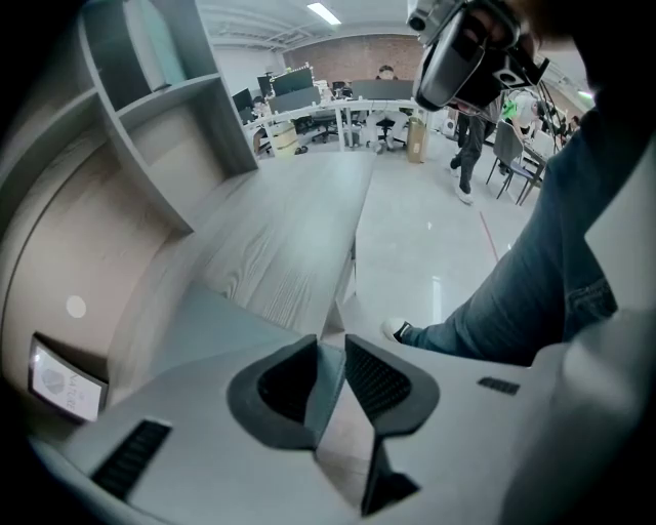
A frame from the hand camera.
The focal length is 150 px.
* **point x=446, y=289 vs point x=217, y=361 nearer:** point x=217, y=361
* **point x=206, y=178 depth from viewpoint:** 35 cm
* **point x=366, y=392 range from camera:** 7 cm
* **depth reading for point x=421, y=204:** 124 cm
